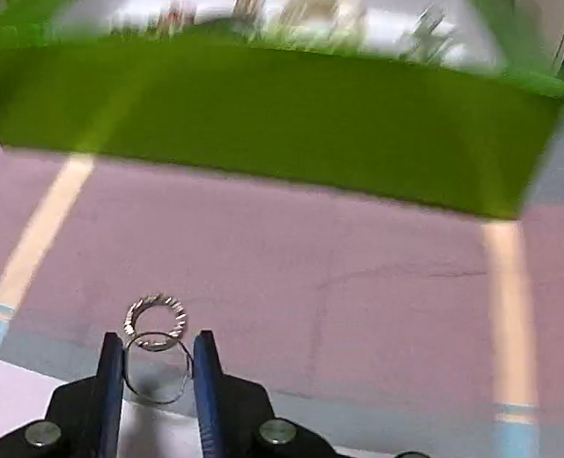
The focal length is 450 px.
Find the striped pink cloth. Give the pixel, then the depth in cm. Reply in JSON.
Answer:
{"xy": [316, 285], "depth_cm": 17.5}

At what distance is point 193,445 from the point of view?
133 millimetres

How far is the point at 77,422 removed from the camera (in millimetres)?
75

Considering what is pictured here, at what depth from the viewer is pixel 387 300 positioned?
0.565ft

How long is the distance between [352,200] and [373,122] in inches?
1.63

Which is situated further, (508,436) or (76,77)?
(76,77)

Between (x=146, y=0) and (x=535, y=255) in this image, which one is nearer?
(x=535, y=255)

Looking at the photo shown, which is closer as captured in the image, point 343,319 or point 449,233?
point 343,319

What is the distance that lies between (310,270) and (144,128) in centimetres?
9.5

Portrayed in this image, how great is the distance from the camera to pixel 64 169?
0.670 feet

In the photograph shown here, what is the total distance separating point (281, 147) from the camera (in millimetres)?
190

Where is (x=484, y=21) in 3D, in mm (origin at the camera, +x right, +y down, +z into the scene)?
(139, -128, 251)

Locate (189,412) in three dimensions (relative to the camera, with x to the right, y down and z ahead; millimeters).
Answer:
(-28, 61, 140)

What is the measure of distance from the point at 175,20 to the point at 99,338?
245 mm

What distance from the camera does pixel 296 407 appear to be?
0.473ft

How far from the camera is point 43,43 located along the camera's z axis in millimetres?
159

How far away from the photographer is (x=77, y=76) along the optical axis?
0.172 m

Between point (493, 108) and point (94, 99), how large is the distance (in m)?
0.166
